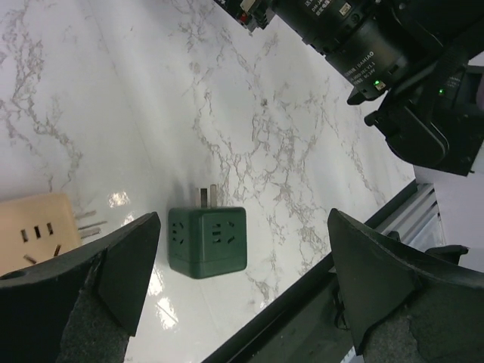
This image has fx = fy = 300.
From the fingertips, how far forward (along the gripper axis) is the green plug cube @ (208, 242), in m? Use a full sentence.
The green plug cube @ (208, 242) lies ahead of the gripper tips, along the gripper axis, by 0.036 meters.
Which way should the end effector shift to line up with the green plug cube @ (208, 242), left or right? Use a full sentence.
From the hand's current position, the green plug cube @ (208, 242) is to the left.
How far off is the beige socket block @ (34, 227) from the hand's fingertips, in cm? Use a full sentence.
The beige socket block @ (34, 227) lies roughly 12.4 centimeters from the fingertips.
